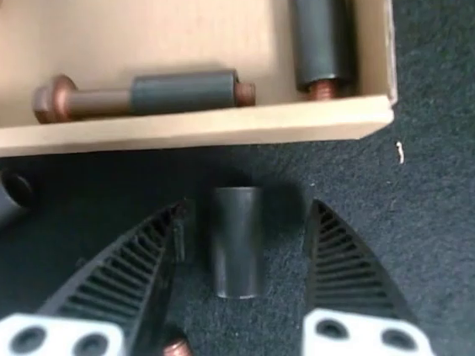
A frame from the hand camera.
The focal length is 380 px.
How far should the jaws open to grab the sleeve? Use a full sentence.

The sleeve measures 18 millimetres across.

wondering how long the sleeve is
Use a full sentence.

Lengthwise, the sleeve comes in at around 38 millimetres.

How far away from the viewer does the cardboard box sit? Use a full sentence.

The cardboard box lies at roughly 101 millimetres from the camera.

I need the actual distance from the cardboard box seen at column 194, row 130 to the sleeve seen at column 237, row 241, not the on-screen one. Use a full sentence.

The direct distance between the cardboard box and the sleeve works out to 47 millimetres.

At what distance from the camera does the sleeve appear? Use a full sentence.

The distance from the camera to the sleeve is 129 millimetres.

